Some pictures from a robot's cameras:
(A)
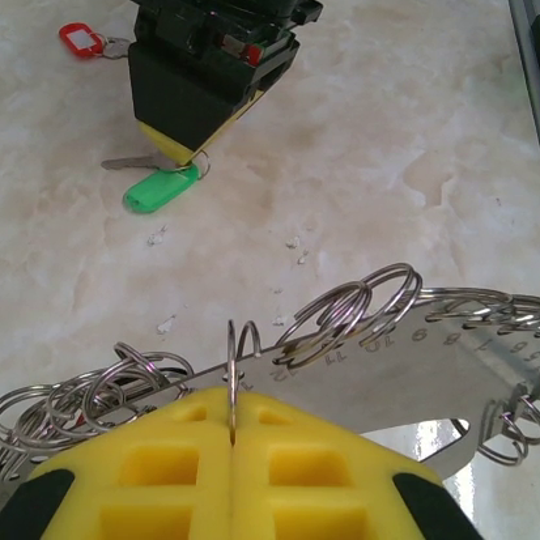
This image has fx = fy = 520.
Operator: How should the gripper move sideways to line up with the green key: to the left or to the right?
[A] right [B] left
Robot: B
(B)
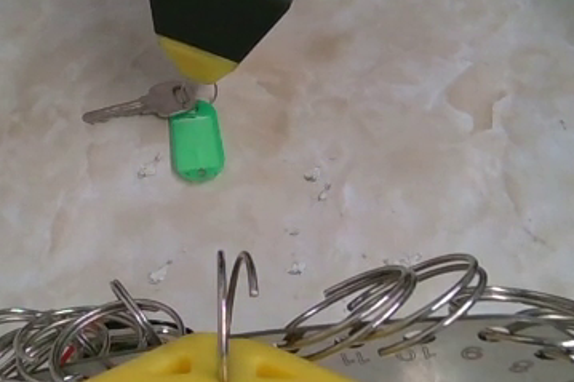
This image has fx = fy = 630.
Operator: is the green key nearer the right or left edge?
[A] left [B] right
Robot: A
